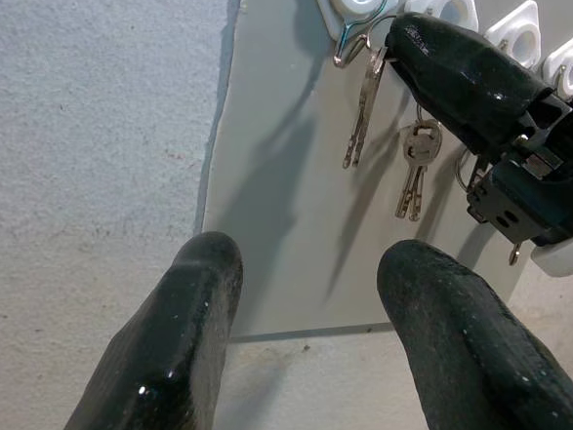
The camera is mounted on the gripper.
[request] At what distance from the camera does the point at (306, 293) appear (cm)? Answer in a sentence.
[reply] The camera sees the point at (306, 293) at a depth of 24.8 centimetres.
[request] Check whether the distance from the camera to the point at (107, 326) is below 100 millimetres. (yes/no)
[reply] No
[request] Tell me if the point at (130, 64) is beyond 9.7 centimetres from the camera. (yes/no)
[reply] Yes
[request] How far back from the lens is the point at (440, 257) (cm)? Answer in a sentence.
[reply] The camera is separated from the point at (440, 257) by 8.8 centimetres.
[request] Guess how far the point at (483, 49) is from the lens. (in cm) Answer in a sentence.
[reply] The point at (483, 49) lies at roughly 14.8 centimetres from the camera.
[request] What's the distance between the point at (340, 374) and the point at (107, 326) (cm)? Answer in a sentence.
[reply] The direct distance between the point at (340, 374) and the point at (107, 326) works out to 17.8 centimetres.
